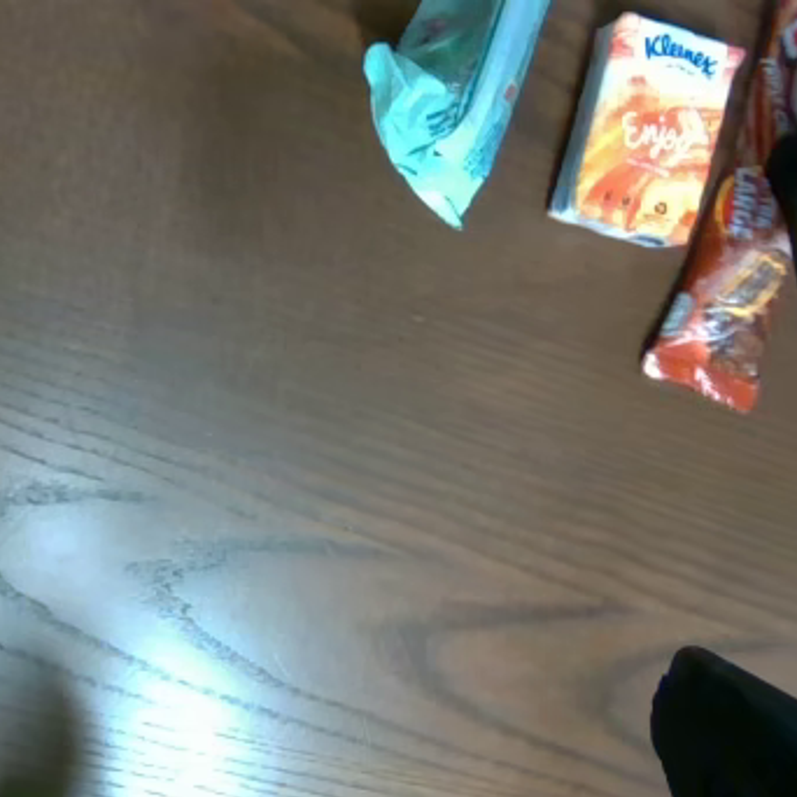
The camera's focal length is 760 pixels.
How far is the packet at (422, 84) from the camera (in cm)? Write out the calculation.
Real span ≈ 5.6 cm
Edge pixels: (365, 64), (509, 116)
Span in the image = √((509 - 365)² + (116 - 64)²) = 153 px
Depth = focal length · real span / span in the image = 760 · 5.6 / 153 = 27.8 cm
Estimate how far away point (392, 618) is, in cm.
33.3
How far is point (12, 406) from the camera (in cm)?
29.7
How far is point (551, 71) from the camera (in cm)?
29.9
